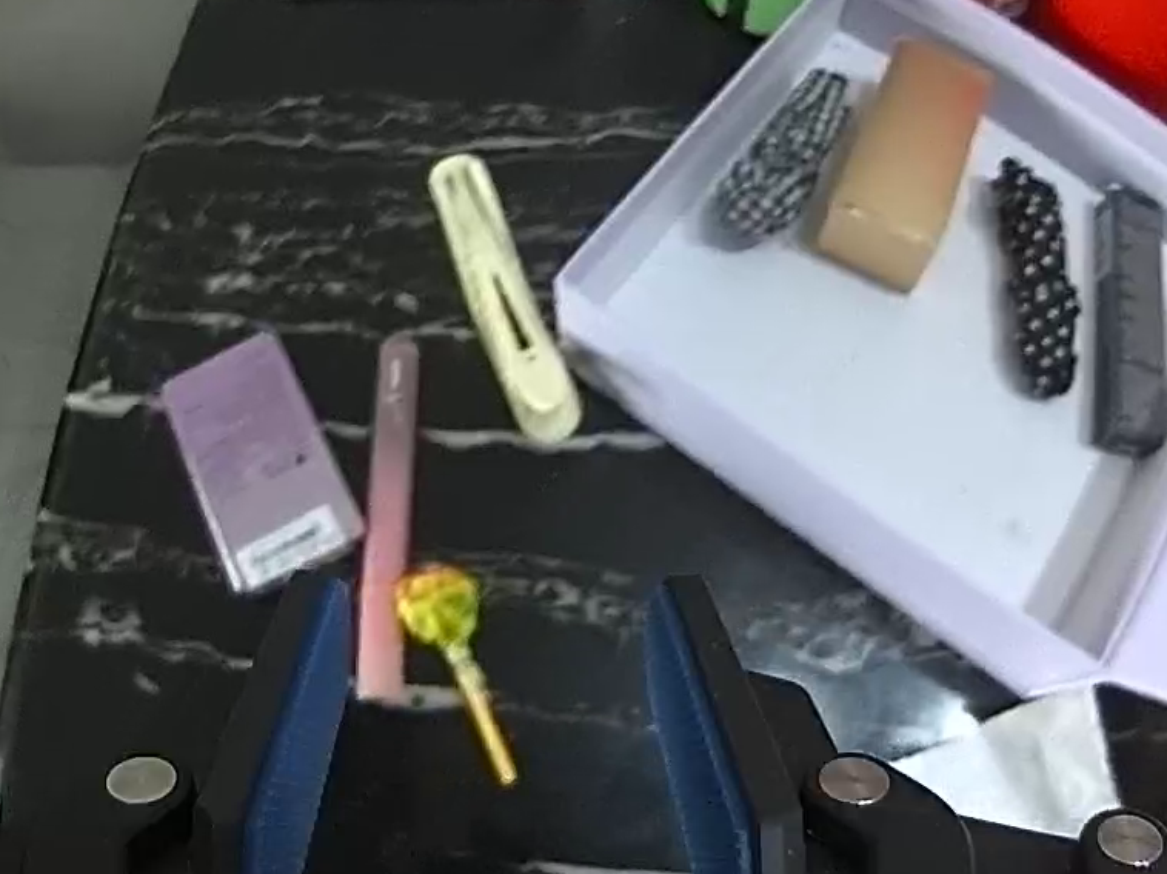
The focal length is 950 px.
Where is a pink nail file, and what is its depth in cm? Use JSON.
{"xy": [393, 403], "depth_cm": 34.2}
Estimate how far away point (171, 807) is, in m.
0.07
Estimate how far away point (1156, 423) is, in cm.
30.0
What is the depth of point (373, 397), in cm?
35.9
